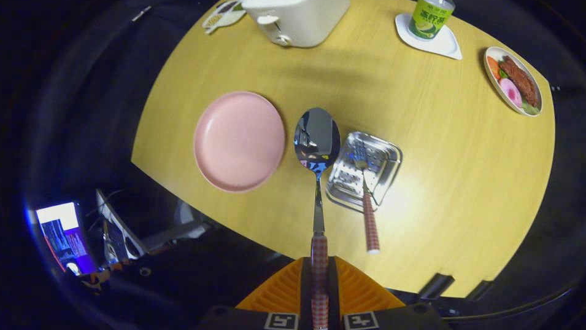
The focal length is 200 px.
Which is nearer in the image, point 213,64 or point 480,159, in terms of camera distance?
point 480,159

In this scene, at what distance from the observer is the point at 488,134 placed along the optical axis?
0.784 ft

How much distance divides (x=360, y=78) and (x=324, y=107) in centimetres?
9.4

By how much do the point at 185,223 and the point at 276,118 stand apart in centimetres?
134.6

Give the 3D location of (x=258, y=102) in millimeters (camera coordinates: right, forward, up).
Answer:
(-69, 370, 137)

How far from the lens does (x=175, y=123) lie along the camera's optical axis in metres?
0.46

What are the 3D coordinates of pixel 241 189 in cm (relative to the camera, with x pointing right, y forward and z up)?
(-9.9, 37.1, -5.1)

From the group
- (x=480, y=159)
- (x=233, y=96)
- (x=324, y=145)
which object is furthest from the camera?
(x=233, y=96)

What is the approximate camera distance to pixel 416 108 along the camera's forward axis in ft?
0.95

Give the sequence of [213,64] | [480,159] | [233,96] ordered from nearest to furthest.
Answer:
[480,159], [233,96], [213,64]

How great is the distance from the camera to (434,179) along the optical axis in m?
0.28

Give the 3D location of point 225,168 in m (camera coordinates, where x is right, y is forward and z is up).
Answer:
(-0.140, 0.400, -0.005)

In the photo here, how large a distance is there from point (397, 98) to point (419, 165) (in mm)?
140

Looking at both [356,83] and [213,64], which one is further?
[213,64]

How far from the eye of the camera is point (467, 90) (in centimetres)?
25.1

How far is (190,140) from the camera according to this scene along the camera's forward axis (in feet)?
1.44

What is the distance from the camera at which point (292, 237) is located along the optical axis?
360mm

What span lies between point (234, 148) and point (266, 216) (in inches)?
6.55

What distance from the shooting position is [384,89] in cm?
30.9

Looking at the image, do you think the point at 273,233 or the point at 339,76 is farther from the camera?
the point at 273,233

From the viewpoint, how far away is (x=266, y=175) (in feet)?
1.19

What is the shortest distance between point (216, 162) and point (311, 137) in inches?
11.63

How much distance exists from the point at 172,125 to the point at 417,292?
0.74m
